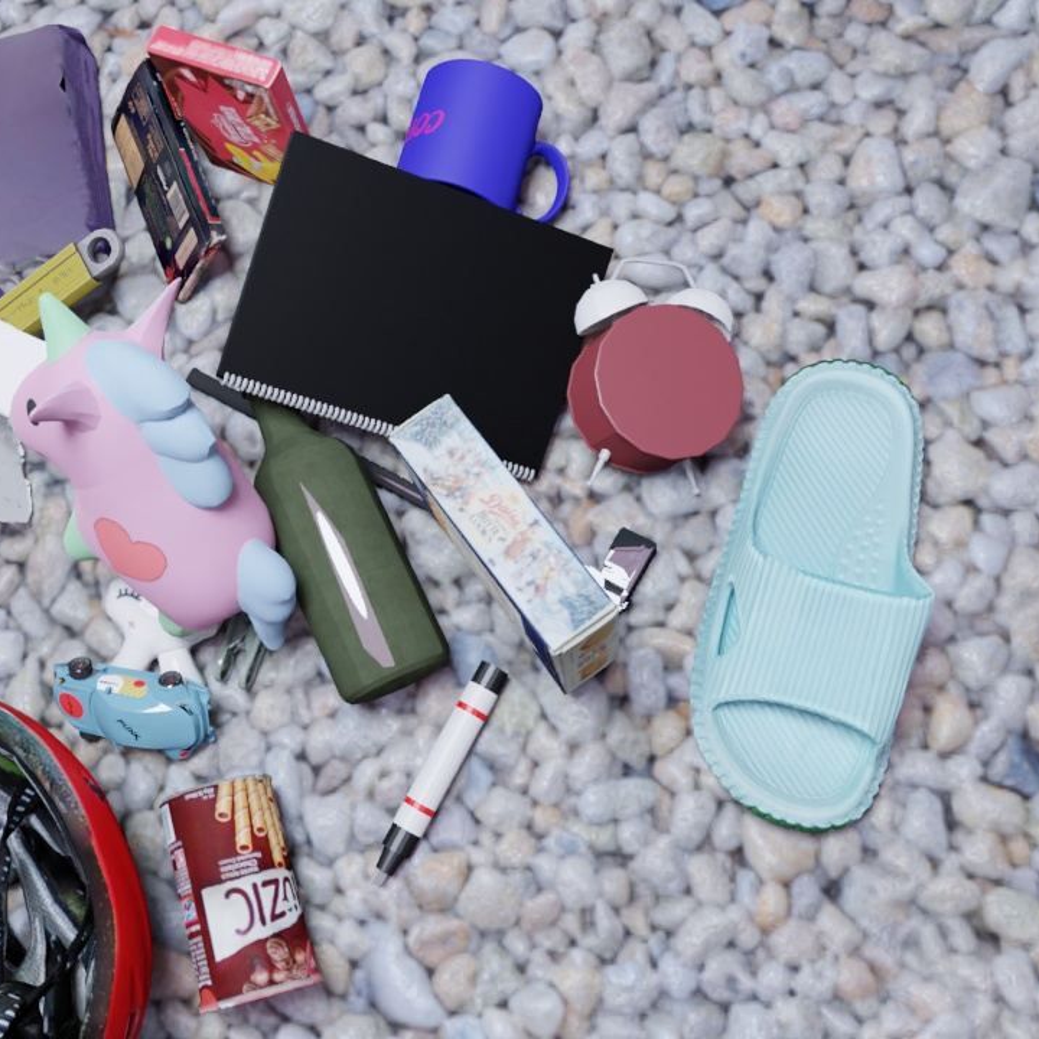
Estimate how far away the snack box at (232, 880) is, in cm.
76.3
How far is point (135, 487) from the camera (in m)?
0.680
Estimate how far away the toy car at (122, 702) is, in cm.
81.2
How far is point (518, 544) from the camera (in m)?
0.703
